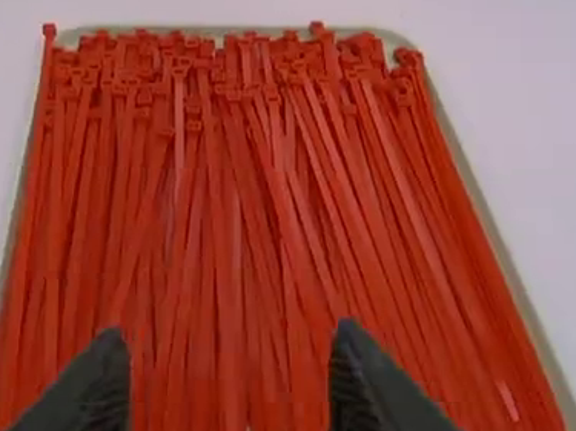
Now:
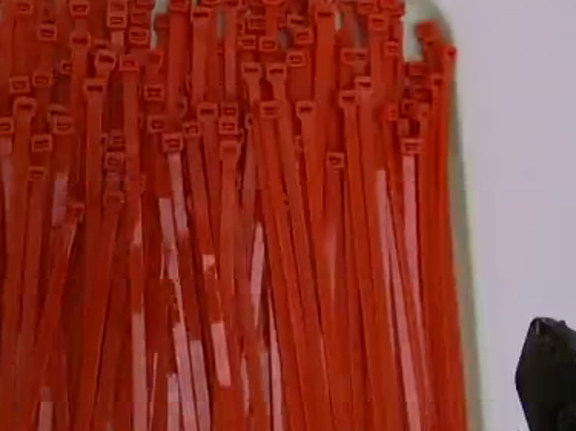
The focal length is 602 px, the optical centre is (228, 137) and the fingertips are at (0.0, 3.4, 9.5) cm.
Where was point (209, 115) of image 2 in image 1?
[257, 88]
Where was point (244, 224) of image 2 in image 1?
[289, 143]
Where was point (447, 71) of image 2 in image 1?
[418, 64]
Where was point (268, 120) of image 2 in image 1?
[297, 85]
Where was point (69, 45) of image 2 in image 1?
[161, 57]
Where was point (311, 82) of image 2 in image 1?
[324, 71]
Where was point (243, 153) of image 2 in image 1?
[282, 106]
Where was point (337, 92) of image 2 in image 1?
[343, 74]
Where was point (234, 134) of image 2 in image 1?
[275, 94]
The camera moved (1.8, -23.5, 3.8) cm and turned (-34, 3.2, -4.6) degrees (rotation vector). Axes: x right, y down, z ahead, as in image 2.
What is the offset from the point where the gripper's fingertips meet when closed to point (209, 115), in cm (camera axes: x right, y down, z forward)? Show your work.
In image 1: (257, 88)
Lens distortion: small
With the camera's turn undone = (257, 88) rotated by (34, -3.2, 4.6) degrees = (248, -342)
Parallax in y = -342 - 115 = -457 px
Pixels from centre = -342 - 137 = -479 px
Depth = (focal length * move down - pixels from centre * move ahead) / parallax = (602 * (-23.5) - (-479) * 3.8) / (-457) = (-14147 - (-1820.2)) / (-457) = -12326.8 / (-457) = 27.0 cm
Right of the camera = (x - centre x) * depth / focal length = (209 - 228) * 27.0 / 602 = -0.9 cm
Down from the camera = (y - centre y) * depth / focal length = (115 - 137) * 27.0 / 602 = -1.0 cm
From the fingertips = (right, down, depth) - fingertips = (-0.9, -1.0, 27.0) - (0.0, 3.4, 9.5) = (-0.9, -4.4, 17.5) cm
Would the fingertips close on that exact spot? no
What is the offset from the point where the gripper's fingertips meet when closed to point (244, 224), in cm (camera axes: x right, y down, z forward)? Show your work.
In image 1: (289, 143)
Lens distortion: small
With the camera's turn undone = (289, 143) rotated by (34, -3.2, 4.6) degrees = (278, -254)
Parallax in y = -254 - 224 = -478 px
Pixels from centre = -254 - 137 = -391 px
Depth = (focal length * move down - pixels from centre * move ahead) / parallax = (602 * (-23.5) - (-391) * 3.8) / (-478) = (-14147 - (-1485.8)) / (-478) = -12661.2 / (-478) = 26.5 cm
Right of the camera = (x - centre x) * depth / focal length = (244 - 228) * 26.5 / 602 = 0.7 cm
Down from the camera = (y - centre y) * depth / focal length = (224 - 137) * 26.5 / 602 = 3.8 cm
From the fingertips = (right, down, depth) - fingertips = (0.7, 3.8, 26.5) - (0.0, 3.4, 9.5) = (0.7, 0.4, 17.0) cm
Would the fingertips close on that exact spot? no
